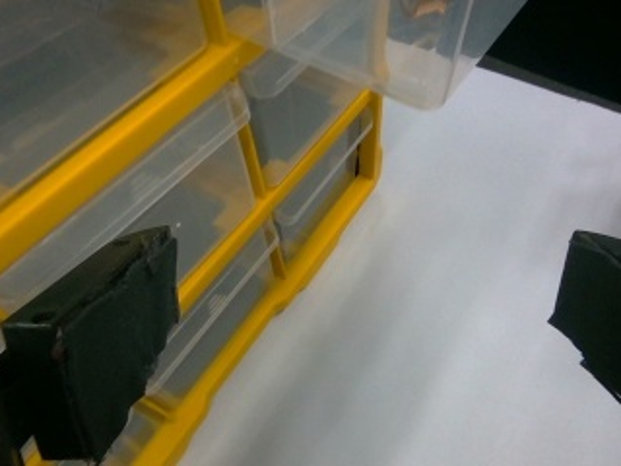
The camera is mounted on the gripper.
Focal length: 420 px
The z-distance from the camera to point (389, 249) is 361 millimeters.
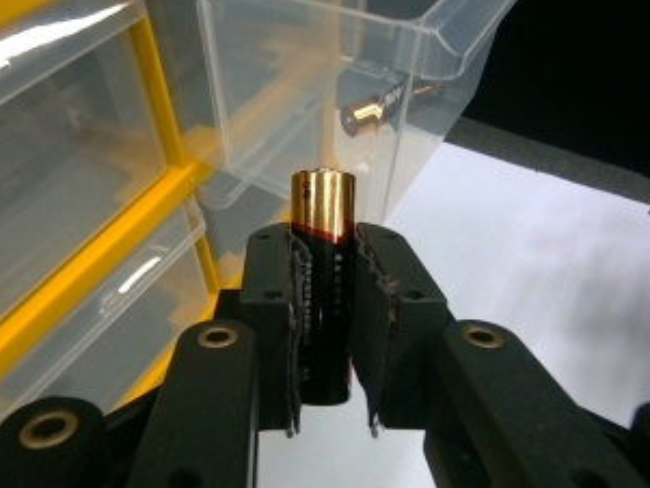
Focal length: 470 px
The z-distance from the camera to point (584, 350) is 392 millimeters.
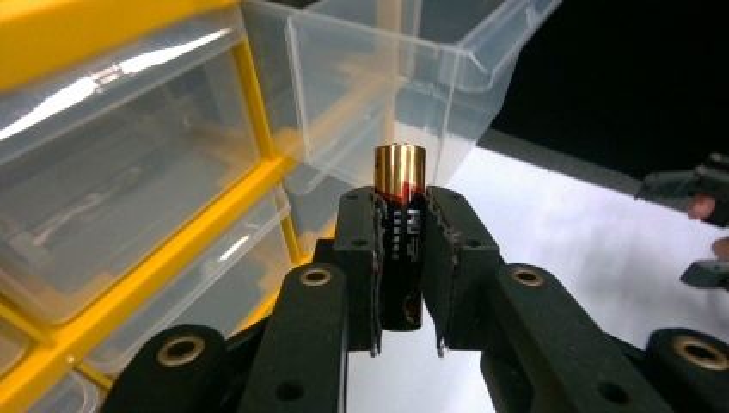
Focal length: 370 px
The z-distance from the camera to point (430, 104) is 137 millimeters.
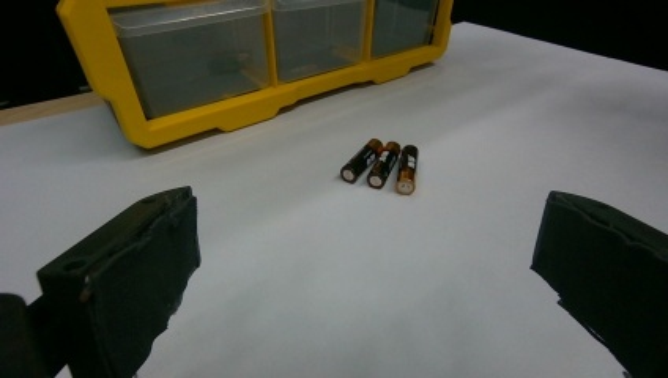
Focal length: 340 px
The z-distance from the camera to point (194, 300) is 180 millimeters.
